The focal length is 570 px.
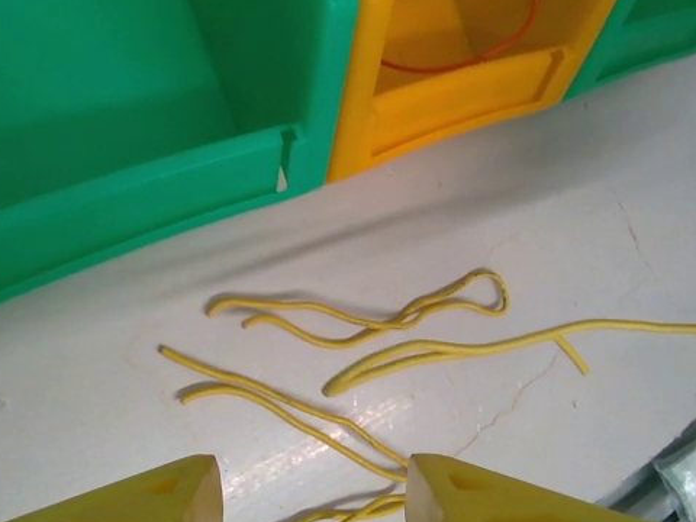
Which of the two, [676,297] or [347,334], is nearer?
[347,334]

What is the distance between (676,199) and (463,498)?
32.8 centimetres

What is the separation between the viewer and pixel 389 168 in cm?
24.0

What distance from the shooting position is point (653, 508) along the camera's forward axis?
324mm

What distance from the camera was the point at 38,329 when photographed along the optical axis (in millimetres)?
168

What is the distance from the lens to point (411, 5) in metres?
0.24

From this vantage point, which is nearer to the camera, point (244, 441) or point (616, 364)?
point (244, 441)

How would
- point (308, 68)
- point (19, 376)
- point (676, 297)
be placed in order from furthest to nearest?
point (676, 297)
point (19, 376)
point (308, 68)

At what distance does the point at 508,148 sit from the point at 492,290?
0.223 ft

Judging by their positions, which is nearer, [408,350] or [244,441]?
[244,441]

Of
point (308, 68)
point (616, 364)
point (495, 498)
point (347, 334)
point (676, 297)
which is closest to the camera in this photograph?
point (495, 498)

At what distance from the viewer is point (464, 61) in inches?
9.78

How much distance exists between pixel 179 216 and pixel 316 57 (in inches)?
2.22

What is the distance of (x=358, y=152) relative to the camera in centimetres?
18.0

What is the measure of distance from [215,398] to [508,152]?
0.577 ft

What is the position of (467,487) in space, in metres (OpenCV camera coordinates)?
(0.016, 0.031, 0.078)

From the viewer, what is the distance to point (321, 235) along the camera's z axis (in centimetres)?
22.2

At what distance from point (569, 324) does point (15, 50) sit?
26.3 cm

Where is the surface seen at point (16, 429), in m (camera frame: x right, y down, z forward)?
(-0.101, 0.051, 0.164)

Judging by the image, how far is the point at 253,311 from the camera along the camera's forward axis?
0.674ft

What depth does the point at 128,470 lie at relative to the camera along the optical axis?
180 millimetres

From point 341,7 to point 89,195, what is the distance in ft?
0.25

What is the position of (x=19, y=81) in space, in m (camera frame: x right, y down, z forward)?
(-0.100, -0.055, 0.167)
